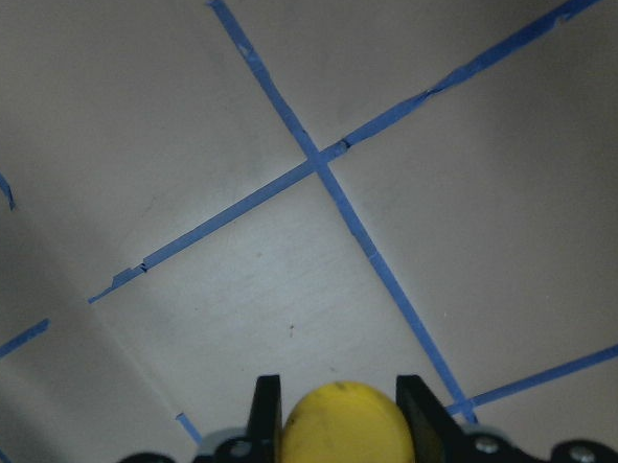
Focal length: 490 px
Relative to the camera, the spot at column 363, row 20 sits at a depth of 32.0 cm.
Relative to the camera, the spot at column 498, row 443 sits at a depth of 11.3 cm.
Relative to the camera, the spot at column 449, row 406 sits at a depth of 41.6 cm.
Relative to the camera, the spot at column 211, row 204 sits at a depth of 38.6 cm.
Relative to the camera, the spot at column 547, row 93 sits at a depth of 31.7 cm.
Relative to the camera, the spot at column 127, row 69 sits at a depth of 35.8 cm.
